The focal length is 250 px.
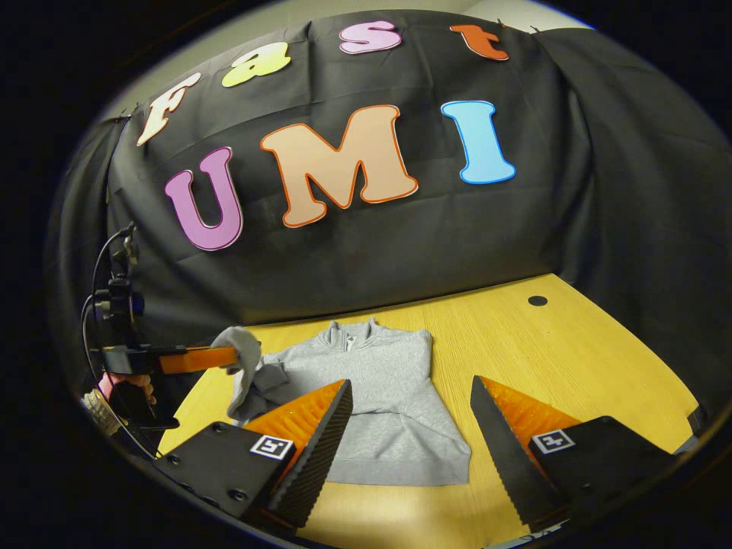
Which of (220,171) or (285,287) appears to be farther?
(285,287)

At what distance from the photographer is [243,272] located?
2.168ft

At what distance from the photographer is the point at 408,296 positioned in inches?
26.44

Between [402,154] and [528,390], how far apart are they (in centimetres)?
64.0

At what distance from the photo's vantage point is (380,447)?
269mm

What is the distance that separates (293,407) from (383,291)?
22.58 inches

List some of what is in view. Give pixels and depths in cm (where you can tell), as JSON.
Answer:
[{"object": "sleeve", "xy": [246, 364]}, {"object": "garment", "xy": [377, 404], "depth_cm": 34.3}, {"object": "table", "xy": [576, 358], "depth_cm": 30.2}]

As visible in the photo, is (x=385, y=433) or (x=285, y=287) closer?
(x=385, y=433)

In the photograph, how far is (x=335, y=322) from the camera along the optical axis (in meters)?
0.689

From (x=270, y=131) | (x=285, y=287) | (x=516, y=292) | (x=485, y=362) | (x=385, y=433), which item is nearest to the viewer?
(x=385, y=433)

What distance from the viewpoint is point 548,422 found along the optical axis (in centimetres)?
6.6

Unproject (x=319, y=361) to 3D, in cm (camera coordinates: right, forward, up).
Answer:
(-11.2, 51.5, -22.1)

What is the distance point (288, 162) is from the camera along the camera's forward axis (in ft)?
1.736

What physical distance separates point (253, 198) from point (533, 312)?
772mm

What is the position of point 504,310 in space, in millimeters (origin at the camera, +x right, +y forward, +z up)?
(332, 516, -100)

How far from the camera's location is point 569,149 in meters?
0.490

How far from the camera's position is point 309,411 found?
0.105 metres

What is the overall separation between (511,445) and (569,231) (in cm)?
84.6
